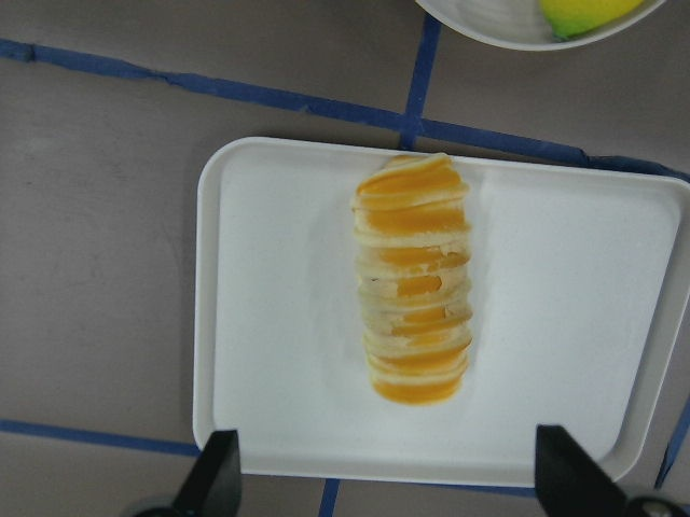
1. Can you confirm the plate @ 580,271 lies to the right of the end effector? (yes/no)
Yes
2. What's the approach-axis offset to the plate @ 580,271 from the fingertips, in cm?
Approx. 16.1 centimeters
